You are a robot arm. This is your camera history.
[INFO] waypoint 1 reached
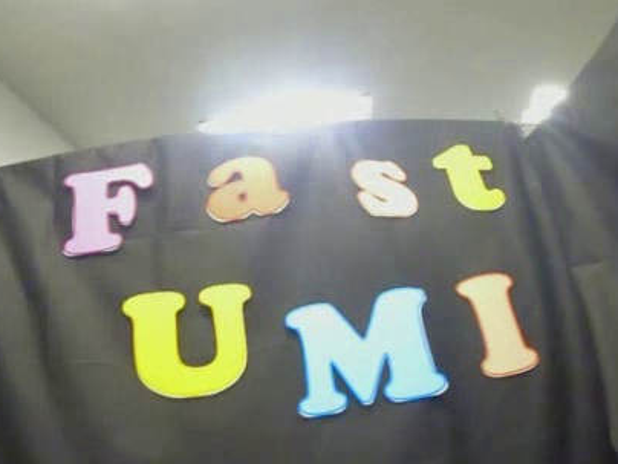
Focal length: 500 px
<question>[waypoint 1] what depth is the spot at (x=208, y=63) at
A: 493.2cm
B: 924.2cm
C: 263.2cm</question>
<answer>C: 263.2cm</answer>
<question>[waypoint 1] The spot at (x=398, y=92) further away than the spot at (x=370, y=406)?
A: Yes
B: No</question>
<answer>A: Yes</answer>
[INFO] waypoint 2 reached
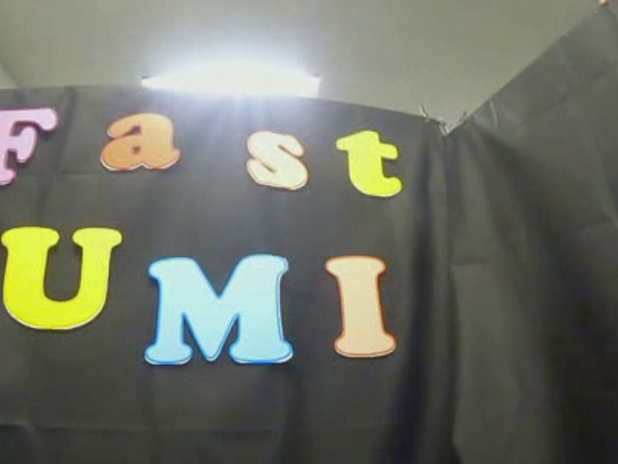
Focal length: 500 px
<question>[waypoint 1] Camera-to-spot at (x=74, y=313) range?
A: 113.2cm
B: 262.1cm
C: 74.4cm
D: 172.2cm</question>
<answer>A: 113.2cm</answer>
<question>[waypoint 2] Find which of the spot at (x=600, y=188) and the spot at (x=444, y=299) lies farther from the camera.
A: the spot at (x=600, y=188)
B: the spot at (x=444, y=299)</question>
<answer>B: the spot at (x=444, y=299)</answer>
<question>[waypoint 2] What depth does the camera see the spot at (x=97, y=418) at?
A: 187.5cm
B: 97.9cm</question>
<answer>B: 97.9cm</answer>
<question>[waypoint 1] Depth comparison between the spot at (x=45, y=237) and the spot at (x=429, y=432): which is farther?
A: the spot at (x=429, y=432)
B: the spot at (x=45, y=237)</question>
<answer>B: the spot at (x=45, y=237)</answer>
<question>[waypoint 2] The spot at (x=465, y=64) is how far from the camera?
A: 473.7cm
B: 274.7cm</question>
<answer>B: 274.7cm</answer>
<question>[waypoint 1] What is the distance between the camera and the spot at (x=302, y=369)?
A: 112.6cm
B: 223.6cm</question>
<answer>A: 112.6cm</answer>
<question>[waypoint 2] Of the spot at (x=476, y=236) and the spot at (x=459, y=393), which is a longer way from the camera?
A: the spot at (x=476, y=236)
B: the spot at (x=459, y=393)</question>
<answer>A: the spot at (x=476, y=236)</answer>
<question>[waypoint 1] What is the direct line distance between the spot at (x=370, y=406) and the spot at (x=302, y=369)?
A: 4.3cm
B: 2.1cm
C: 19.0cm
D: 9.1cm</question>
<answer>C: 19.0cm</answer>
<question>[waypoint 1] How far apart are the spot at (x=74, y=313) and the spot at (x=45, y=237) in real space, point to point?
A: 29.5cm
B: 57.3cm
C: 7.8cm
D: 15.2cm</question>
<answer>A: 29.5cm</answer>
